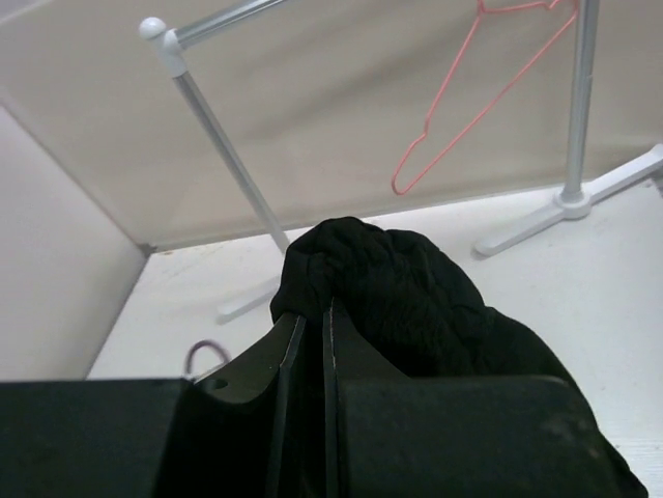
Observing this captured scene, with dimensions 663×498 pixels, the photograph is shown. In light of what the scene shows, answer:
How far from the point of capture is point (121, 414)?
3.2 cm

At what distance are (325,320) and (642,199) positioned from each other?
0.779 m

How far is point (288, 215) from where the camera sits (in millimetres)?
952

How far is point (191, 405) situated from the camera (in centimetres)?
3.3

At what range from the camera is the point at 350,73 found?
677 mm

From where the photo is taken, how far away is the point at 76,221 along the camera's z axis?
947mm

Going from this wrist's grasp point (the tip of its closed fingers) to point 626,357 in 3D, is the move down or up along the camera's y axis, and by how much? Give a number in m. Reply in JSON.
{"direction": "down", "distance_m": 0.120}

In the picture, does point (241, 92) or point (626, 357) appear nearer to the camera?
point (626, 357)

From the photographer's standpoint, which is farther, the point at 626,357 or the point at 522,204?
the point at 522,204

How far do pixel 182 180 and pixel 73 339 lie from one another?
42.9 centimetres

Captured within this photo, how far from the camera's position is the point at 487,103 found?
2.241 ft

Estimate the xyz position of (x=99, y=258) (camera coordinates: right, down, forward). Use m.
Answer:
(-0.572, 0.017, 0.996)

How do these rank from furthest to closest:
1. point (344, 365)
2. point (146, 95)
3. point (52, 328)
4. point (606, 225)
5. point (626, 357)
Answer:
point (52, 328)
point (146, 95)
point (606, 225)
point (626, 357)
point (344, 365)

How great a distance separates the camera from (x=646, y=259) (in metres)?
0.613

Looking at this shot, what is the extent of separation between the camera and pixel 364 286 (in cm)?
14.3

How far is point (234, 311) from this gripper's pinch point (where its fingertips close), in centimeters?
67.9

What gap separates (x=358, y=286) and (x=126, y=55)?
2.488 ft

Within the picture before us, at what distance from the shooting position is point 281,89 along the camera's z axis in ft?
2.344

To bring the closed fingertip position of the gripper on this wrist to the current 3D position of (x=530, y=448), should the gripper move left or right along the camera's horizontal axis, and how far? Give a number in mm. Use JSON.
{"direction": "right", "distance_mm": 20}

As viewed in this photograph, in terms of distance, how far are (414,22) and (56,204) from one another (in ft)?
2.730

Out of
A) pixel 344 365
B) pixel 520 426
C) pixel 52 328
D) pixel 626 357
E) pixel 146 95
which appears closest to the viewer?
pixel 520 426

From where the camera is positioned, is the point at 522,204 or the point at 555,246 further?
the point at 522,204

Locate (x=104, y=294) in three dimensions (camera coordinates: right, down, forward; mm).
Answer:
(-560, 102, 991)

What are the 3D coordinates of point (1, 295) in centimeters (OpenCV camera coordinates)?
(-63.2, 8.2, 77.0)

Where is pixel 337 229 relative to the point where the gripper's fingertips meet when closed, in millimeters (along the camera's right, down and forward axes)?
(7, -27, 0)

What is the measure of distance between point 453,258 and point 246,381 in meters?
0.695

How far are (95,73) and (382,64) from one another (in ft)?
1.700
